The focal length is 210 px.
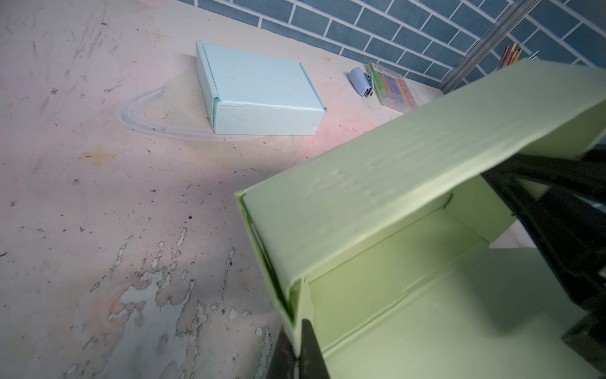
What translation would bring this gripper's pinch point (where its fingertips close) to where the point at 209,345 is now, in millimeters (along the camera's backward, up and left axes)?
(-69, -48, 65)

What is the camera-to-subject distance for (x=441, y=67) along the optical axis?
68.9 centimetres

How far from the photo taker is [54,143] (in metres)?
0.19

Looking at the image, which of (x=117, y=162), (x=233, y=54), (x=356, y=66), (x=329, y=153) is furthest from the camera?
(x=356, y=66)

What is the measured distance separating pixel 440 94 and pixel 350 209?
2.761 feet

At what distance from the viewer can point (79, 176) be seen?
0.610ft

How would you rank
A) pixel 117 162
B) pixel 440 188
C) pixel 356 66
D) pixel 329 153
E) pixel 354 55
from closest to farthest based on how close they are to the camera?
pixel 440 188
pixel 329 153
pixel 117 162
pixel 356 66
pixel 354 55

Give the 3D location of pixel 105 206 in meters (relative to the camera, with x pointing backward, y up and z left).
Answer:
(-0.182, 0.001, 0.163)

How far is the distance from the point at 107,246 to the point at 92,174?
0.07 m

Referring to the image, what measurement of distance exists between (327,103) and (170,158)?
0.29m

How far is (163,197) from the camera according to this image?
20.4 cm

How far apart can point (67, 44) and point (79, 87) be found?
70 millimetres

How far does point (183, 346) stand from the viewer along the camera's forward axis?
0.16 metres

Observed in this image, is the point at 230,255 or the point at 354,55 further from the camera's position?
the point at 354,55

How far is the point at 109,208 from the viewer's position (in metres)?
0.18

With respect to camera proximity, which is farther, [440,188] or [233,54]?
[233,54]

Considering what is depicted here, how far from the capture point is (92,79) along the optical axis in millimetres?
237

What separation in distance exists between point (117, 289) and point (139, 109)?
7.31 inches

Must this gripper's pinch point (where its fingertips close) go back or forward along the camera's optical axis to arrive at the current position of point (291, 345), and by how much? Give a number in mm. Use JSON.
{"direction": "back", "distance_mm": 19}

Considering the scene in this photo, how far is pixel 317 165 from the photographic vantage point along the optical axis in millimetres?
81

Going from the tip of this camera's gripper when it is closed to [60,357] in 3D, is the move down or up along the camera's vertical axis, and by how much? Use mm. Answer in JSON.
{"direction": "down", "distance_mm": 37}

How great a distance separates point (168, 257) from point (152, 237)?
22mm

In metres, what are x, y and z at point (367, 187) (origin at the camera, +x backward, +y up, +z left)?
(-0.070, 0.006, -0.024)

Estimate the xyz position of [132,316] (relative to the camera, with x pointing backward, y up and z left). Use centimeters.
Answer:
(-15.5, -7.4, 11.9)

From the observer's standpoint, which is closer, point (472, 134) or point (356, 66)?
point (472, 134)

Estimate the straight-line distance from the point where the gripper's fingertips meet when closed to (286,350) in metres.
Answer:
0.02

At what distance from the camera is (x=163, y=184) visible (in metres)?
0.21
